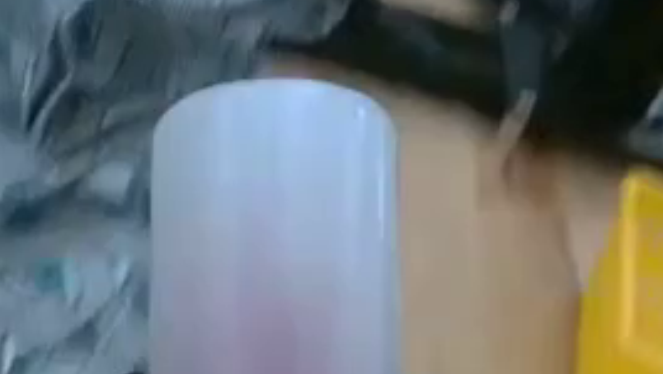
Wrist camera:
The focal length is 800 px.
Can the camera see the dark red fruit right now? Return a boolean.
false
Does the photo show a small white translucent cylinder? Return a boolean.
true
